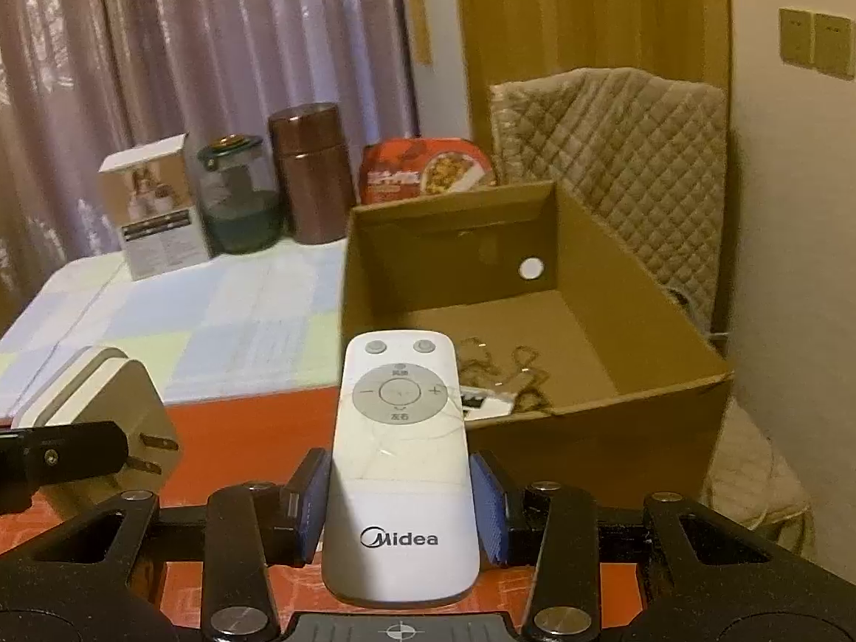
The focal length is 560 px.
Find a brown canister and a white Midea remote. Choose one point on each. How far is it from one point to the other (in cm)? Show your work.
Brown canister: at (305, 133), depth ≈ 72.8 cm
White Midea remote: at (399, 533), depth ≈ 12.4 cm
Difference in the image plane ≈ 34.6 cm
Depth difference = 72.8 − 12.4 = 60.4 cm
Total distance = √(difference in the image plane² + depth difference²) = √(34.6² + 60.4²) = 69.6 cm
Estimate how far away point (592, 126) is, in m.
0.791
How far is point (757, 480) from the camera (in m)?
0.699
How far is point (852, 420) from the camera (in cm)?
64.0
